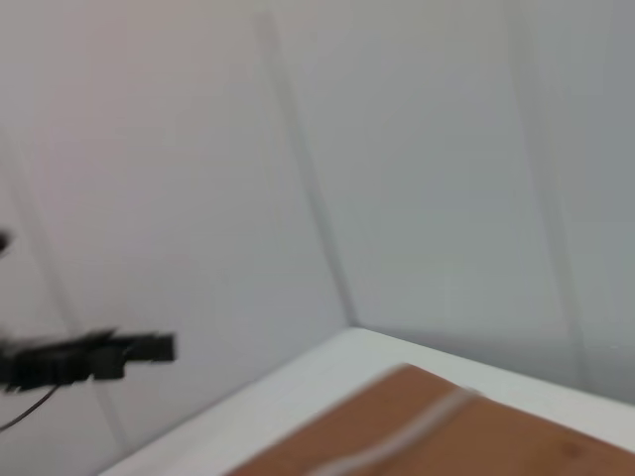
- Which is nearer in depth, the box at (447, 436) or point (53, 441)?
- The box at (447, 436) is nearer the lens.
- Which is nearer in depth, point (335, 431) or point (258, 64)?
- Point (335, 431) is nearer the lens.
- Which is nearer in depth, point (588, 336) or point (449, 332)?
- Point (588, 336) is nearer the lens.
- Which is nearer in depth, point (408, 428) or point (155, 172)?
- Point (408, 428) is nearer the lens.
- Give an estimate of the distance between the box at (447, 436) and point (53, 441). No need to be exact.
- Just about 53 centimeters.
